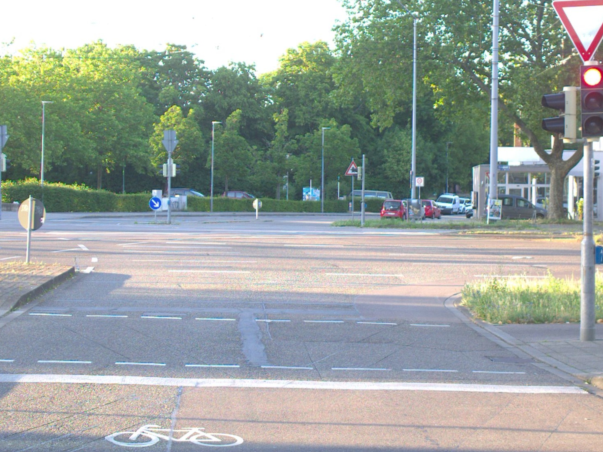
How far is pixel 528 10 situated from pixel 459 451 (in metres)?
58.5

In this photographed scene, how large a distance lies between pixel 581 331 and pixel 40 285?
7738 millimetres

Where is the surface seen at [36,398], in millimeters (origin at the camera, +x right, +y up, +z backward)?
(-2009, -1294, -10610)

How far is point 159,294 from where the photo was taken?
68.2 feet

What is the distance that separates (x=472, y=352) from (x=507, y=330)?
234 centimetres

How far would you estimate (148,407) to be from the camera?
1035cm

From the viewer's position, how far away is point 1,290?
19.1 m

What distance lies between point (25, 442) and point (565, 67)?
59.1 meters

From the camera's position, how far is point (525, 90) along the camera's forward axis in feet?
223

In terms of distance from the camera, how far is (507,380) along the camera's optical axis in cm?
1273

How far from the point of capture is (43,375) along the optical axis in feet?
38.9

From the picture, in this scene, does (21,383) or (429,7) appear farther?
(429,7)

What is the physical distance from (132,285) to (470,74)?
56.7m

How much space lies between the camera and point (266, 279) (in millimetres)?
24817

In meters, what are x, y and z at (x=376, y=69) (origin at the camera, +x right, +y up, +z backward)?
(3.78, 7.78, -70.59)

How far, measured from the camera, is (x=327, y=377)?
40.8 feet

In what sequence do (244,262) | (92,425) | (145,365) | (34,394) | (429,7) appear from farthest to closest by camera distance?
(429,7) > (244,262) > (145,365) > (34,394) > (92,425)

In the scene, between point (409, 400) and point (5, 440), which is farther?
point (409, 400)

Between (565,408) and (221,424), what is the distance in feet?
9.39

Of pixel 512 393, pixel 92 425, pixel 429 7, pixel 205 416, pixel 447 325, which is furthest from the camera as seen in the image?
pixel 429 7

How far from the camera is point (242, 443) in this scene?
890 centimetres

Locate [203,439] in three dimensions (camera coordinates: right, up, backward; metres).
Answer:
(-0.63, -1.36, -9.03)

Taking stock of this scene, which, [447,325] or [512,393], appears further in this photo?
[447,325]
